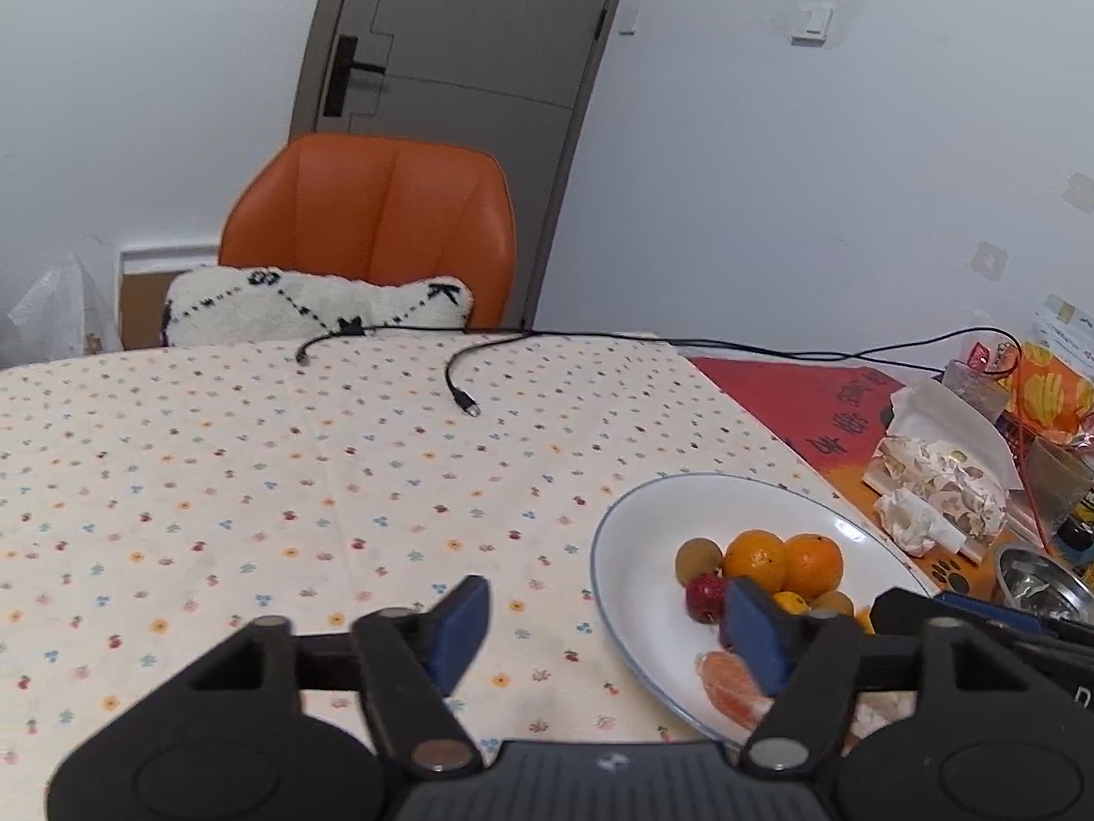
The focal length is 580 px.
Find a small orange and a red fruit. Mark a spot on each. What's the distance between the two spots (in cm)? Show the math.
Small orange: at (755, 553), depth ≈ 29.7 cm
Red fruit: at (703, 595), depth ≈ 28.2 cm
Difference in the image plane ≈ 3.5 cm
Depth difference = 29.7 - 28.2 = 1.5 cm
Distance = sqrt(difference in the image plane^2 + depth difference^2) = sqrt(3.5^2 + 1.5^2) = 3.8 cm
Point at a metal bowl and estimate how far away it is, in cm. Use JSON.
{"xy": [1029, 581], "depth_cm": 35.9}
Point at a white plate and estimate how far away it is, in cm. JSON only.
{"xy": [639, 536], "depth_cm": 30.5}
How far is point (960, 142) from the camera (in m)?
0.72
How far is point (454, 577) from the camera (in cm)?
27.7
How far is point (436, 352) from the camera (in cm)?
49.4
